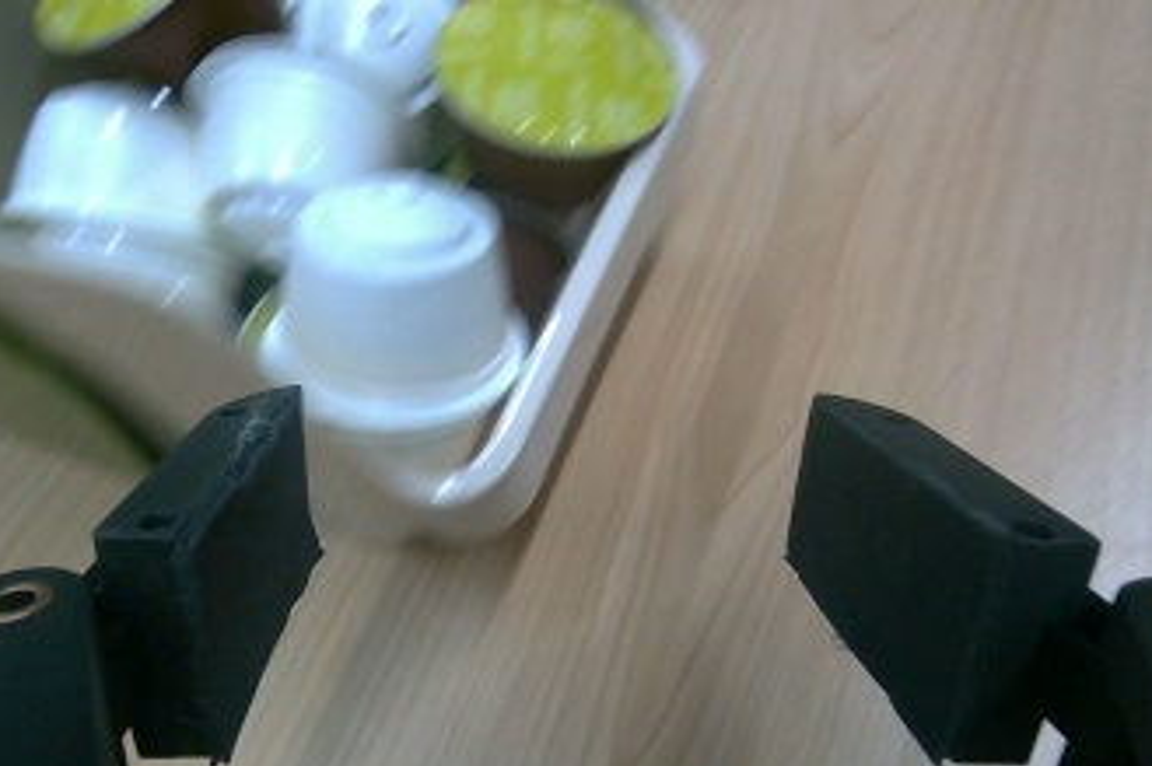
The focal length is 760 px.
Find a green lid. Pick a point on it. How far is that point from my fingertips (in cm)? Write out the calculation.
Where the fingertips would meet: pixel (548, 470), depth ≈ 11.4 cm
Green lid: pixel (551, 64), depth ≈ 16.2 cm
Forward = object depth - fingertip depth = 16.2 - 11.4 = 4.8 cm
Right of the fingertips ≈ 0.5 cm
Down from the fingertips ≈ -8.4 cm
Total distance = √(forward² + right² + down²) = √(4.8² + 0.5² + (-8.4)²) = 9.7 cm
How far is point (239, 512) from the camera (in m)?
0.079
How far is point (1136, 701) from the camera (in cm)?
5.7
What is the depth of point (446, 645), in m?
0.178
